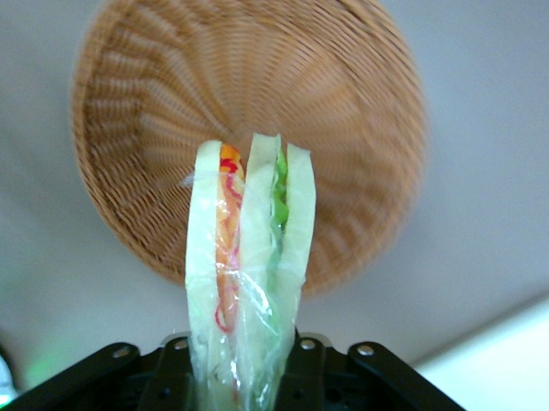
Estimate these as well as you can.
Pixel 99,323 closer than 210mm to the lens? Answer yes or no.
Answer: no
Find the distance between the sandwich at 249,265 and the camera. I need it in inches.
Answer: 4.6in
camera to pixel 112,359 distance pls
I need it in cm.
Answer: 9.9cm
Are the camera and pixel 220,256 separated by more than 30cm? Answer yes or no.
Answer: no
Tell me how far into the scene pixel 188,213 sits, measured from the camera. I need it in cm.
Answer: 33.6cm
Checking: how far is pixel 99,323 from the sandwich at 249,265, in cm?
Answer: 41.2cm
